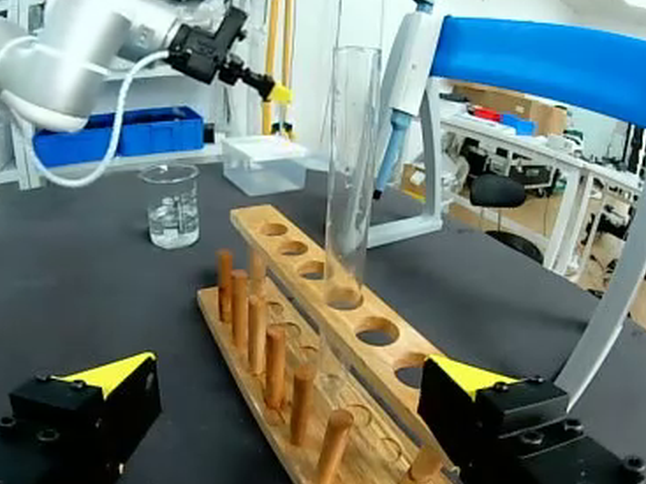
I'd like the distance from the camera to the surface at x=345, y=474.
169 mm
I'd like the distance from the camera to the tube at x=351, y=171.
158 mm
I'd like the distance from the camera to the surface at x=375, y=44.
2623 mm
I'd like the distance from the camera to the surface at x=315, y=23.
2287 mm
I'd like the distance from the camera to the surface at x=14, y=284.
291 mm
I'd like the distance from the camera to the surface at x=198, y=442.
190 mm
